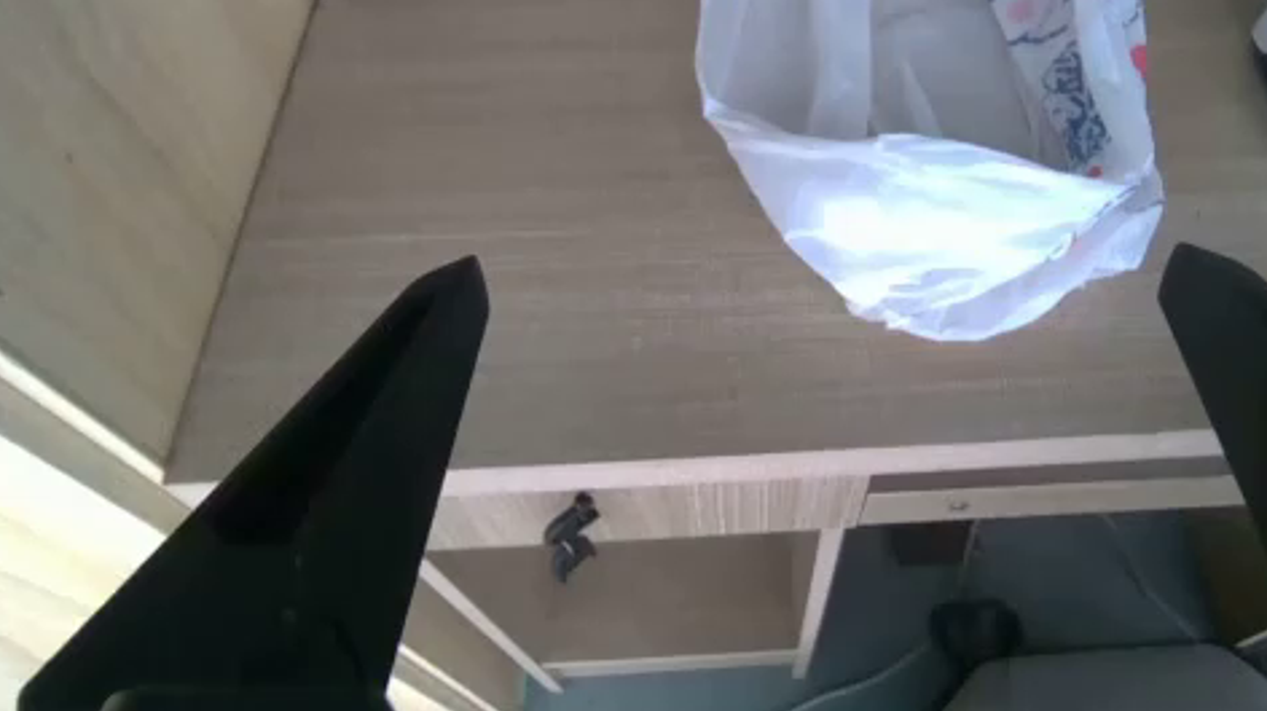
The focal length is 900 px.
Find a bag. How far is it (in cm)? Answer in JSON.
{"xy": [919, 33], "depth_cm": 52.9}
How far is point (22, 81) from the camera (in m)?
0.320
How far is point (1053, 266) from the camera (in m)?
0.397
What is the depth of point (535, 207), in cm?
46.5
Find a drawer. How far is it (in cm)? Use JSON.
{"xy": [806, 503], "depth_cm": 48.5}
